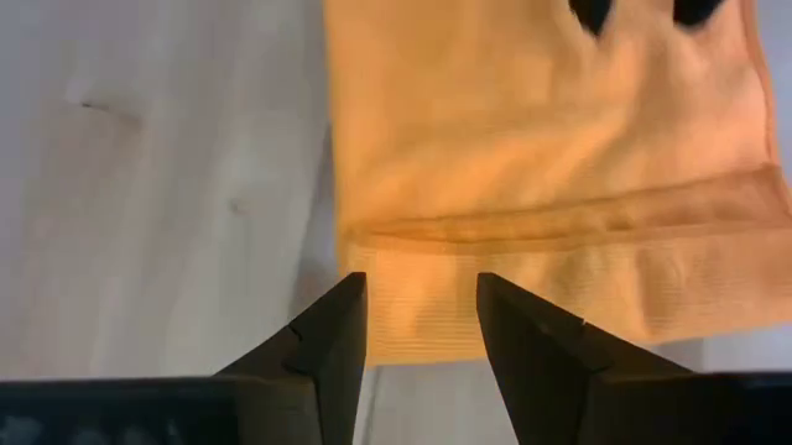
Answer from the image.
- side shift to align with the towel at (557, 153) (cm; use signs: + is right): +6.3
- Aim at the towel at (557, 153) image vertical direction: up
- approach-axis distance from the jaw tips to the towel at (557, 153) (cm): 8.6
